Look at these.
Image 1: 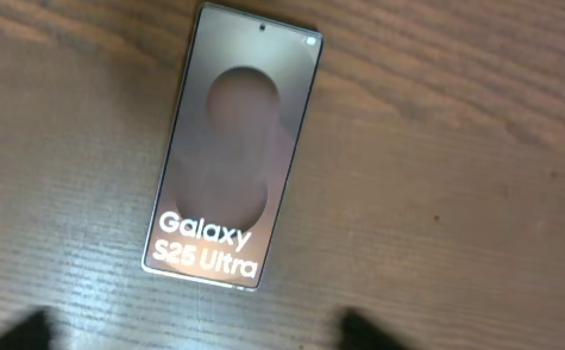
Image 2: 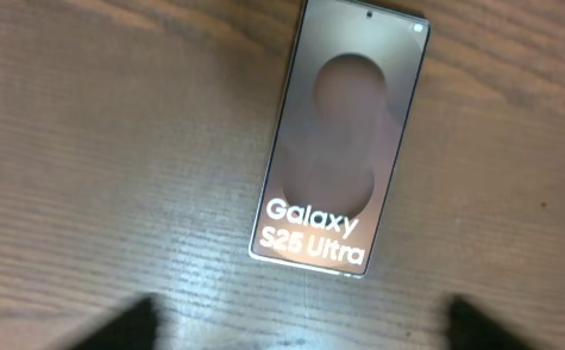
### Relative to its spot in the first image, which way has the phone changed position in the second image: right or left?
right

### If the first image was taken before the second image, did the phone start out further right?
no

